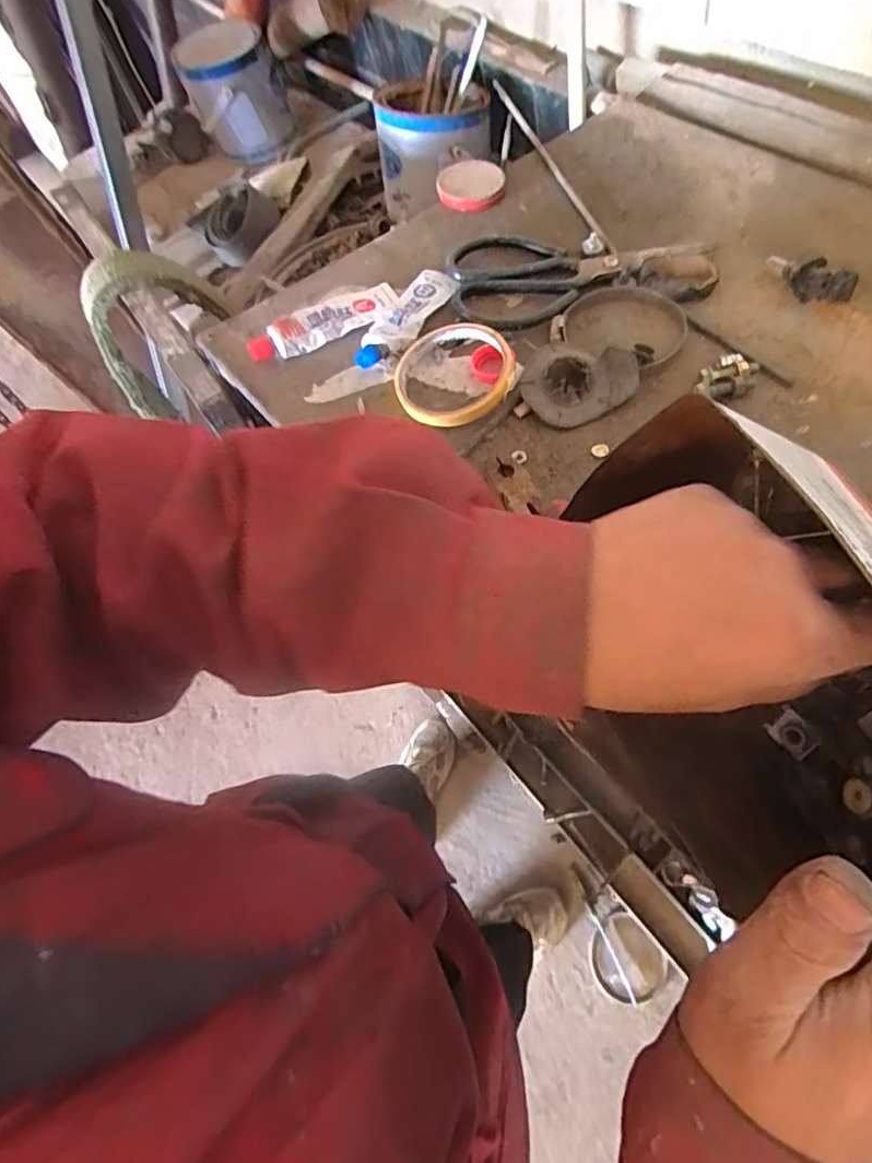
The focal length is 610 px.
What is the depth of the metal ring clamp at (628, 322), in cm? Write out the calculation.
Opposite edges: (566, 309), (686, 340)
True span ~ 9.3 cm
Span in pixels = sqrt((686 - 566)**2 + (340 - 309)**2) = 124 px
Distance = focal length * true span / span in pixels = 610 * 9.3 / 124 = 45.8 cm
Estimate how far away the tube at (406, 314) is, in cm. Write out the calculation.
Opposite edges: (447, 275), (360, 368)
True span ~ 9.9 cm
Span in pixels = sqrt((447 - 360)**2 + (368 - 275)**2) = 127 px
Distance = focal length * true span / span in pixels = 610 * 9.9 / 127 = 47.6 cm
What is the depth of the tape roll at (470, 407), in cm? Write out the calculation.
Opposite edges: (392, 376), (516, 376)
True span ~ 8.9 cm
Span in pixels = 516 - 392 = 124 px
Distance = focal length * true span / span in pixels = 610 * 8.9 / 124 = 43.8 cm
